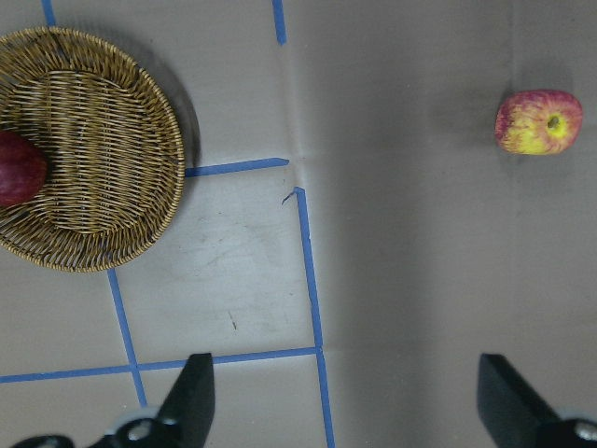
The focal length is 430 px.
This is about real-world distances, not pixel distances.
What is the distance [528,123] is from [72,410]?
640 millimetres

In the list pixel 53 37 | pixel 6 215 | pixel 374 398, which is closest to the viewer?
pixel 53 37

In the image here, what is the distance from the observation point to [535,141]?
410 millimetres

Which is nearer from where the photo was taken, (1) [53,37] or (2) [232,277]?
(1) [53,37]

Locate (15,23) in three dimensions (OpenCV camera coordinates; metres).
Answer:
(-0.305, -0.212, 0.455)

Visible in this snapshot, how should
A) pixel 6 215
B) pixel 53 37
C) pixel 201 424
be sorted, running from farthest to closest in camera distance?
pixel 6 215
pixel 53 37
pixel 201 424

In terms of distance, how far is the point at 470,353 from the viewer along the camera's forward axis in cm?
53.4

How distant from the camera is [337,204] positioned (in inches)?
19.42

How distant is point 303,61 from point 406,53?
0.108 metres

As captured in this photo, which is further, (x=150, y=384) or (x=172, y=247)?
(x=150, y=384)

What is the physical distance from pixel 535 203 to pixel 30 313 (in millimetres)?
617

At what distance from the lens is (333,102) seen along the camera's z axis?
0.466 meters

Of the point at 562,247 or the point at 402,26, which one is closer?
the point at 402,26

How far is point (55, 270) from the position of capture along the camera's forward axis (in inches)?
20.47

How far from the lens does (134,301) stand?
527 mm

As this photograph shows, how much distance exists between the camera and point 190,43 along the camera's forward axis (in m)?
0.455

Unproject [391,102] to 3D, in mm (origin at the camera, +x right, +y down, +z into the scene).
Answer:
(95, -130, 465)

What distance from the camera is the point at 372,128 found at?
1.548 ft

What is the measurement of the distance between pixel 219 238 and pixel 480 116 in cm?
32.2

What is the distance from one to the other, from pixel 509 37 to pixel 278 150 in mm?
268

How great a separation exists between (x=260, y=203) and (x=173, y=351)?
0.221 meters

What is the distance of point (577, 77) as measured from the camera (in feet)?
1.488

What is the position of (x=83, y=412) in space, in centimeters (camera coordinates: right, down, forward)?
(-28.9, 24.9, 56.7)
